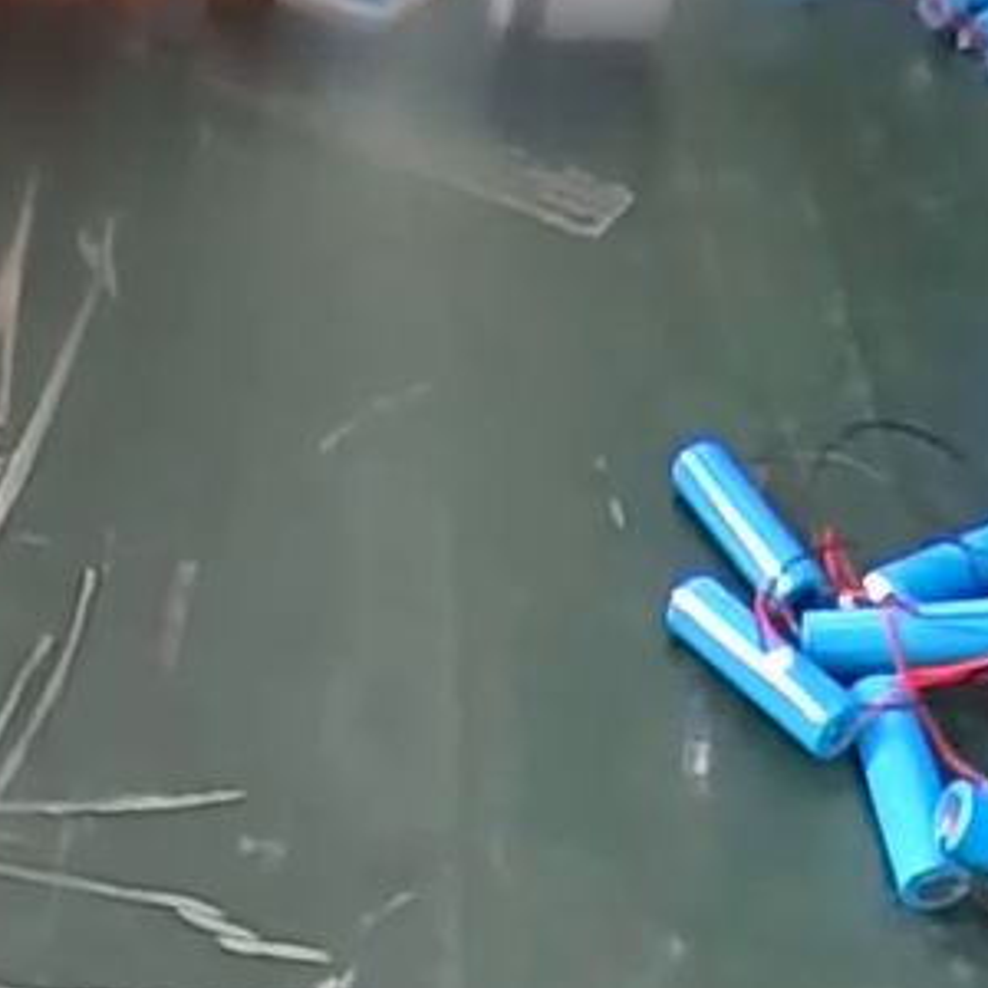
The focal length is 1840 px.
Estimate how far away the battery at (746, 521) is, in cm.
42.7
